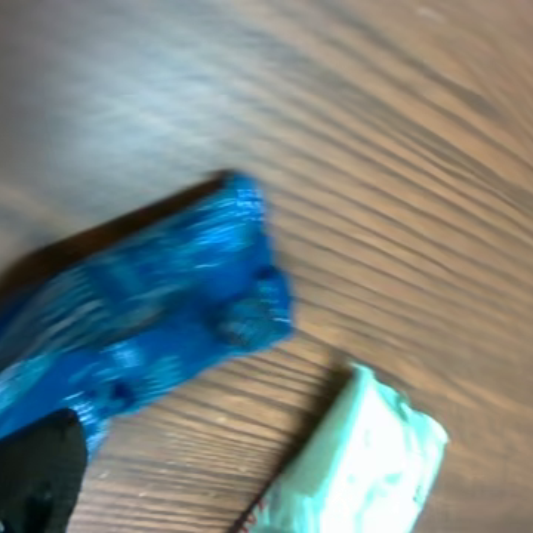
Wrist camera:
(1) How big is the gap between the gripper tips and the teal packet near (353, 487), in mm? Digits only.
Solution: 102
